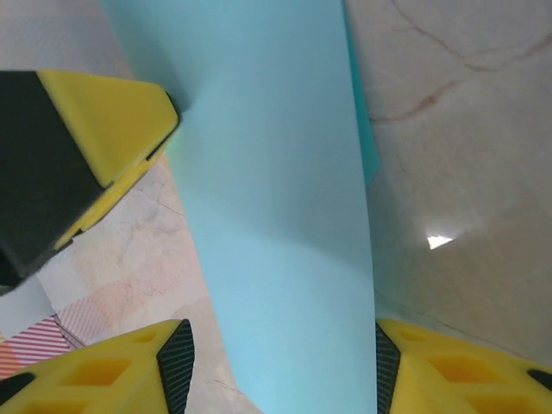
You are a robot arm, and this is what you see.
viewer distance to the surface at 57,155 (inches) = 3.7
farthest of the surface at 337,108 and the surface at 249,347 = surface at 249,347
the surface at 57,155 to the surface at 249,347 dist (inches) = 4.9
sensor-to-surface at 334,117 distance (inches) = 3.5
